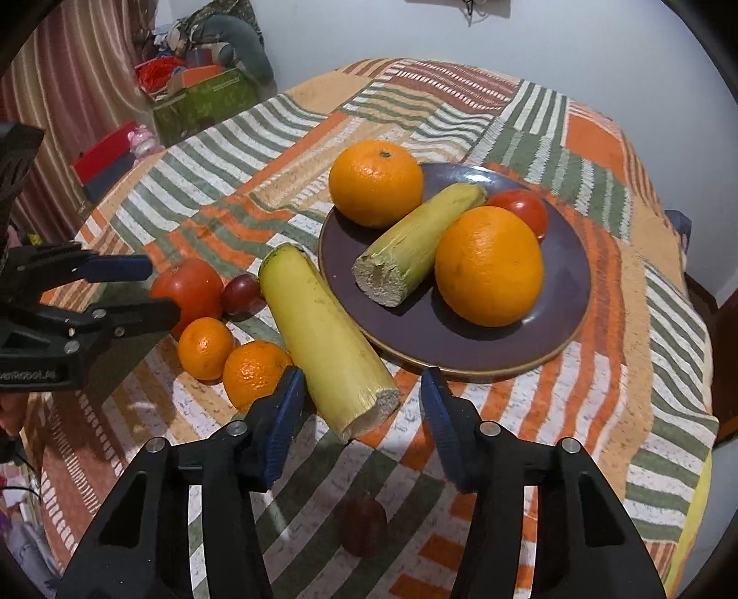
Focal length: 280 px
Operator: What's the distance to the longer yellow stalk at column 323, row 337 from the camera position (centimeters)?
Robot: 12.2 cm
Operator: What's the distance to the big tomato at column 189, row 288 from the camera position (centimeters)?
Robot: 14.1 cm
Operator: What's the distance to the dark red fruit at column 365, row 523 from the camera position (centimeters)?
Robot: 8.9 cm
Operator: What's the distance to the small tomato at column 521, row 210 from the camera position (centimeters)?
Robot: 15.6 cm
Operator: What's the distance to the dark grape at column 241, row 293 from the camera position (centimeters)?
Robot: 15.5 cm
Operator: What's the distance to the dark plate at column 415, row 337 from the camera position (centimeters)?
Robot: 14.7 cm
